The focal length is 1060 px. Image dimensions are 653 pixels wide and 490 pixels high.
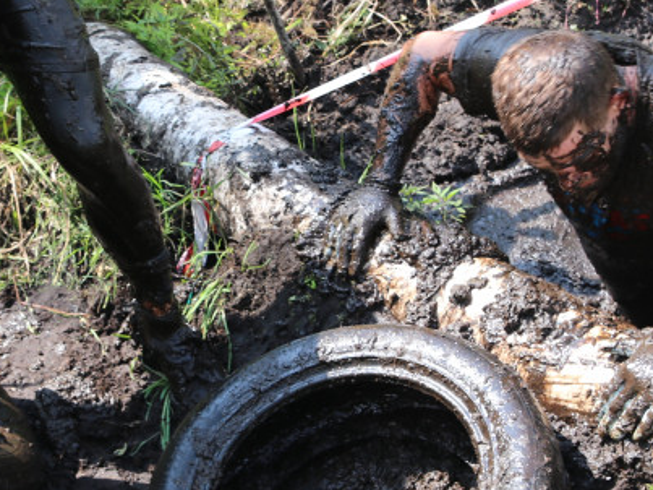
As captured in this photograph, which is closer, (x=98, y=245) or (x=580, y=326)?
(x=580, y=326)

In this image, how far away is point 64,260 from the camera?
396cm

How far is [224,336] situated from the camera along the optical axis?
11.7 feet

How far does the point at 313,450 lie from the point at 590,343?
871mm

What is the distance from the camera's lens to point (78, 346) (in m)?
3.77

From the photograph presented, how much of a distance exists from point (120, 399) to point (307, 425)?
769 millimetres

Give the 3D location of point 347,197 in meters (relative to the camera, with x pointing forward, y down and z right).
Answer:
(3.53, -0.16, 0.07)

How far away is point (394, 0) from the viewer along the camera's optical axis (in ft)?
15.5

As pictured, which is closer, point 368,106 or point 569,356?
point 569,356

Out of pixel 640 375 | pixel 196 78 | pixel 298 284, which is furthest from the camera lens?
pixel 196 78

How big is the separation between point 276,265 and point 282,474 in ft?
2.32

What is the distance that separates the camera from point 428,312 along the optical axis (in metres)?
3.27

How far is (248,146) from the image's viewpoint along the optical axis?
3794 millimetres

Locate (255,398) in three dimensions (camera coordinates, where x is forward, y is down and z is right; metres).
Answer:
(3.02, 0.43, -0.21)

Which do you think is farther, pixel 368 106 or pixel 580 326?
pixel 368 106

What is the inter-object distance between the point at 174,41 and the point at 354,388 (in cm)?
207

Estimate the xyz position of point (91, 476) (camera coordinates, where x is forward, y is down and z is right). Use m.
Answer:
(3.36, 0.73, -0.75)

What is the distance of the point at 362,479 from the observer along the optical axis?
3.21 metres

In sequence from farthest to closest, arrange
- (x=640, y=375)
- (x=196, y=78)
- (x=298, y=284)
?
(x=196, y=78)
(x=298, y=284)
(x=640, y=375)

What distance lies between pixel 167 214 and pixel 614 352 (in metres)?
1.80

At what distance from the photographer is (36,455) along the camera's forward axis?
315 cm

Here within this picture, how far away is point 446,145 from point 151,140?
1215 mm

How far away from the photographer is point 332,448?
324 centimetres
